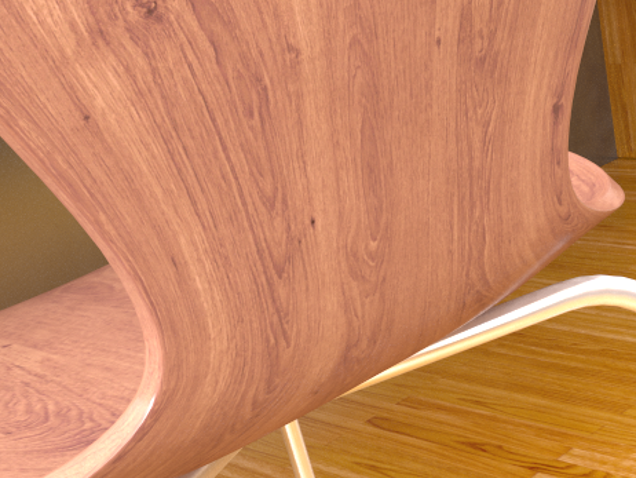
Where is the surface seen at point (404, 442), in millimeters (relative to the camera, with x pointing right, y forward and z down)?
(86, 1213, 203)

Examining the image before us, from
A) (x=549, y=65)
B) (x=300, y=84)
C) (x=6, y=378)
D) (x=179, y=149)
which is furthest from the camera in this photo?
(x=6, y=378)

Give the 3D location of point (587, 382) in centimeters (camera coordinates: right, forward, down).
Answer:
(28, 127, 15)

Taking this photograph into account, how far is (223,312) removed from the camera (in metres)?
0.33

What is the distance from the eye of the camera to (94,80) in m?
0.29

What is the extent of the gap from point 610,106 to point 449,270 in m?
1.79

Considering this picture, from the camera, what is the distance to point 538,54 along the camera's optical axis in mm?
408

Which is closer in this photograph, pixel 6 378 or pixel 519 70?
pixel 519 70

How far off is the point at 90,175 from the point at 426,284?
133 mm

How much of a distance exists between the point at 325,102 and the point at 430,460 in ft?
2.84

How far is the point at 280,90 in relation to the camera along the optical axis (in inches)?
13.0

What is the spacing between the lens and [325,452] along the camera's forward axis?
1.23 meters

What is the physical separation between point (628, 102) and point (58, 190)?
190cm

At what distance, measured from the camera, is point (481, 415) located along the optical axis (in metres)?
1.24

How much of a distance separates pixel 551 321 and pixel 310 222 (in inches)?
44.9

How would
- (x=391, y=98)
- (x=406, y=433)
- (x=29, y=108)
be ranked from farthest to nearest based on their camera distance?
1. (x=406, y=433)
2. (x=391, y=98)
3. (x=29, y=108)

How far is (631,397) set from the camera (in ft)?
3.97

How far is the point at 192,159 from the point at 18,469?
137 mm

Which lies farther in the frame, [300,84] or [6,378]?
[6,378]

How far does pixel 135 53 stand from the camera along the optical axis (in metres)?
0.30

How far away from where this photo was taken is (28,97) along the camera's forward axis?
11.1 inches

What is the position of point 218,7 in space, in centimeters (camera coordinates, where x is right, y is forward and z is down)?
(-3, 31, -6)

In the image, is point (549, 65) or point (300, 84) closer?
point (300, 84)
